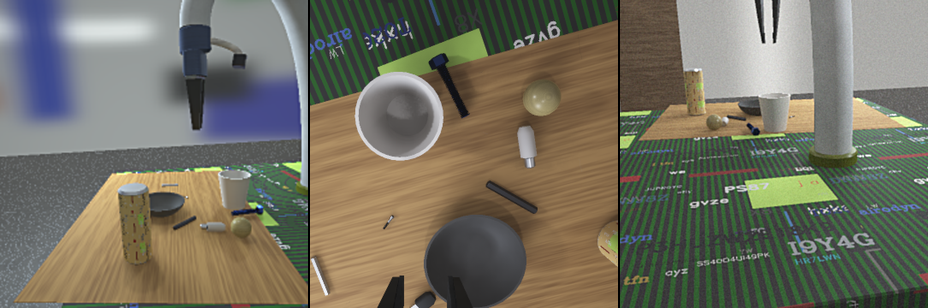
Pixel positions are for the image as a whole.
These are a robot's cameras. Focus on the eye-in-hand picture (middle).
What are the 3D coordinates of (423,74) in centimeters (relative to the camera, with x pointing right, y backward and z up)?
(-4.8, -32.0, 9.1)

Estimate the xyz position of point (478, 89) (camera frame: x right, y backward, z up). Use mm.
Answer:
(15, -330, 76)

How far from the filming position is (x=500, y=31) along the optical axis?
32.3cm

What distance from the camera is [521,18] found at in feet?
1.062

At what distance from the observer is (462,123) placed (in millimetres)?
334

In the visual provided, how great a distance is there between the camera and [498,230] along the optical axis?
34.7cm

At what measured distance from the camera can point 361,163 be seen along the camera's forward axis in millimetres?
327

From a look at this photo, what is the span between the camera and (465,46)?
321 millimetres

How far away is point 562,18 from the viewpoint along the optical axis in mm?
329

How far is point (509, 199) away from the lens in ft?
1.146

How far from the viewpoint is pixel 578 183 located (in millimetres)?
363
